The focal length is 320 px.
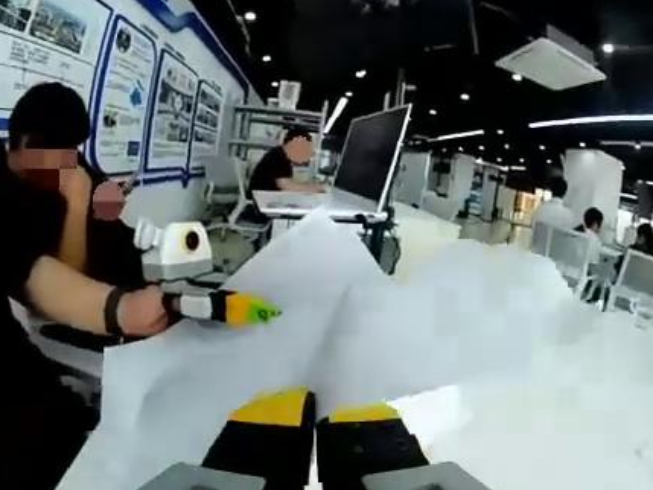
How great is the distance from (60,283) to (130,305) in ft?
0.49

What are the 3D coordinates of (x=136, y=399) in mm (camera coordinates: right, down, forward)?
(-176, 146, 237)

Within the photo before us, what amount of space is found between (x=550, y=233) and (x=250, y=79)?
5219 millimetres

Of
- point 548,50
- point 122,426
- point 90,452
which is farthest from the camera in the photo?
point 548,50

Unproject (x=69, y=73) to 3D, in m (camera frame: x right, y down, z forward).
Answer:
(-1.342, -0.909, 1.096)

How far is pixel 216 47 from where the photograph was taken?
327.8cm

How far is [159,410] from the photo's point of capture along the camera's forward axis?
23.2cm

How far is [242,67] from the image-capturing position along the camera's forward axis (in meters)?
4.50

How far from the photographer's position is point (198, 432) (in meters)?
0.22

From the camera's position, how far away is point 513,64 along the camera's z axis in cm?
254.4

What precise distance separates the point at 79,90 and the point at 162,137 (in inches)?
50.10

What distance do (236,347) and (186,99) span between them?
10.868ft

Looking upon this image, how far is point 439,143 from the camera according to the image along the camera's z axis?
518.4 centimetres

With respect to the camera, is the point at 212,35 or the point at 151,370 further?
the point at 212,35

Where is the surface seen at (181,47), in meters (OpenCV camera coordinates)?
(-1.352, -1.880, 2.404)

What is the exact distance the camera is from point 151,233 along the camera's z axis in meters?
0.33

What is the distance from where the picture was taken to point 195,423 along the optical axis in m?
0.23

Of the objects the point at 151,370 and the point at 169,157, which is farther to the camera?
the point at 169,157

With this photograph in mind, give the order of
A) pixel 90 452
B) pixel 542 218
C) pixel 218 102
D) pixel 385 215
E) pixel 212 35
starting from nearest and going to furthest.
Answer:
pixel 90 452 < pixel 385 215 < pixel 542 218 < pixel 212 35 < pixel 218 102

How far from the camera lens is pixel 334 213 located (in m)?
0.64

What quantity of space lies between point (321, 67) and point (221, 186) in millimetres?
3303

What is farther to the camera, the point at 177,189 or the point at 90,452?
the point at 177,189

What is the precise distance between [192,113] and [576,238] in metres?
3.98
